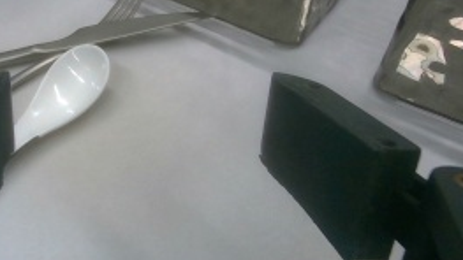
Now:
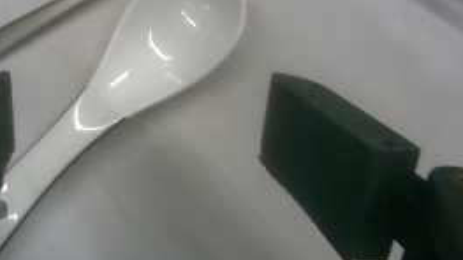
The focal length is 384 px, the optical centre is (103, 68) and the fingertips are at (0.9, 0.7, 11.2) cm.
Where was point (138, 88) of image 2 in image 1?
[47, 119]
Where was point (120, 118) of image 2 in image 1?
[35, 136]
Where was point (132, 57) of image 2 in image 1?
[45, 102]
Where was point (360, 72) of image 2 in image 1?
[194, 97]
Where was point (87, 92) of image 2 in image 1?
[19, 122]
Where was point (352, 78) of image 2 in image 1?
[189, 101]
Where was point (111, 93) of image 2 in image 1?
[32, 123]
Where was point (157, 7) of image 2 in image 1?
[61, 73]
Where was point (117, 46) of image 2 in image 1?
[38, 97]
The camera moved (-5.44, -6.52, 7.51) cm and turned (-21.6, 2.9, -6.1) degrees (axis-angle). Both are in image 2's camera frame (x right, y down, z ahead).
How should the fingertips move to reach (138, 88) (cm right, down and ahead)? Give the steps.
Same point in image 1: (47, 119)
Lens distortion: small
With the camera's turn undone = (47, 119) rotated by (21.6, -2.9, 6.1) degrees = (28, -36)
Shift in y = -36 − 88 = -124 px
Pixels from centre = -36 − 68 = -104 px
Depth = (focal length × move down − pixels from centre × move ahead) / shift = (384 × (-6.52) − (-104) × 7.51) / (-124) = (-2503.68 − (-781.04)) / (-124) = -1722.64 / (-124) = 13.9 cm
Right of the camera = (x − centre x) × depth / focal length = (138 − 103) × 13.9 / 384 = 1.3 cm
Down from the camera = (y − centre y) × depth / focal length = (88 − 68) × 13.9 / 384 = 0.7 cm
Offset = (right, down, depth) − fingertips = (1.3, 0.7, 13.9) − (0.9, 0.7, 11.2) = (0.4, 0.0, 2.7) cm
Between the fingers? no
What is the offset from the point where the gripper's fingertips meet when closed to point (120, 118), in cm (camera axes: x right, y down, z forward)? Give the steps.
Same point in image 1: (35, 136)
Lens distortion: small
With the camera's turn undone = (35, 136) rotated by (21.6, -2.9, 6.1) degrees = (15, -19)
Shift in y = -19 − 118 = -137 px
Pixels from centre = -19 − 68 = -87 px
Depth = (focal length × move down − pixels from centre × move ahead) / shift = (384 × (-6.52) − (-87) × 7.51) / (-137) = (-2503.68 − (-653.37)) / (-137) = -1850.31 / (-137) = 13.5 cm
Right of the camera = (x − centre x) × depth / focal length = (120 − 103) × 13.5 / 384 = 0.6 cm
Down from the camera = (y − centre y) × depth / focal length = (118 − 68) × 13.5 / 384 = 1.8 cm
Offset = (right, down, depth) − fingertips = (0.6, 1.8, 13.5) − (0.9, 0.7, 11.2) = (-0.3, 1.1, 2.3) cm
Between the fingers? no
